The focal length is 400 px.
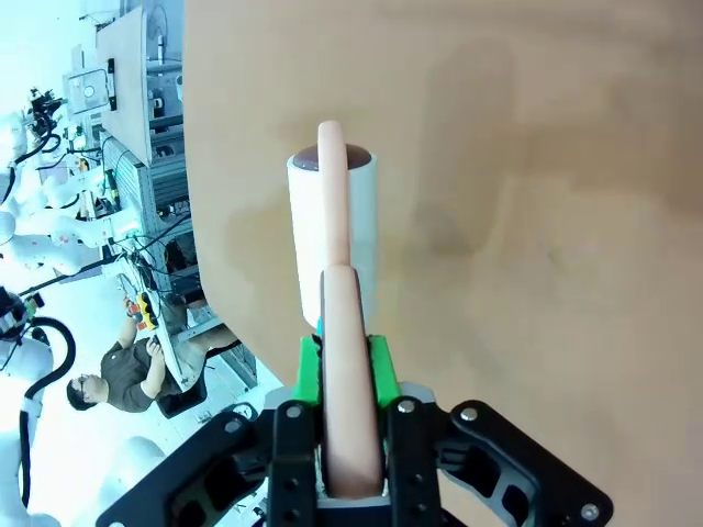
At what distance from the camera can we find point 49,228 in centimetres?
134.8

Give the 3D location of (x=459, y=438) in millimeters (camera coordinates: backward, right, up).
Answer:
(-99, 29, -46)

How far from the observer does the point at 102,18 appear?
11.455 feet

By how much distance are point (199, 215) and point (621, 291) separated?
0.597 meters

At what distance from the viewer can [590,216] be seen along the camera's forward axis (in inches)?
7.66

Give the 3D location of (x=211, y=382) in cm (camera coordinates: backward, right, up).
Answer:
(-295.4, -112.2, -89.2)

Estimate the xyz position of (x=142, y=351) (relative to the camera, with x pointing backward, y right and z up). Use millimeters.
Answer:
(-2232, -1321, -511)

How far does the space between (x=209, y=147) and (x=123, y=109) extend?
1.334m

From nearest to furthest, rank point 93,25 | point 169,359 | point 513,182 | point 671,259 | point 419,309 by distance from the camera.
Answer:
point 671,259 → point 513,182 → point 419,309 → point 169,359 → point 93,25

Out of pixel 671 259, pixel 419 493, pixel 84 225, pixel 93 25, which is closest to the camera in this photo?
pixel 419 493

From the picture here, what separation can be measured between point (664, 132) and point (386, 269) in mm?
237

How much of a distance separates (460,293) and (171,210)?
5.088ft

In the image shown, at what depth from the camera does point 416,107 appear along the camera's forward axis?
0.841 feet

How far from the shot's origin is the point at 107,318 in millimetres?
3597

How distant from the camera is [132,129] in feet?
4.480

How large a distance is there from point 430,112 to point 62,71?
17.316ft

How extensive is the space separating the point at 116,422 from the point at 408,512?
338.7 centimetres

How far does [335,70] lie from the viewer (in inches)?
11.74

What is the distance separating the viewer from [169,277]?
1.686m

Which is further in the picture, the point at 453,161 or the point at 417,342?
the point at 417,342

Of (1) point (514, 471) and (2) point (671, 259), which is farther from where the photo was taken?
(2) point (671, 259)

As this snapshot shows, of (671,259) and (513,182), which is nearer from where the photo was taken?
(671,259)

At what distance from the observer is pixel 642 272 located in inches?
7.06
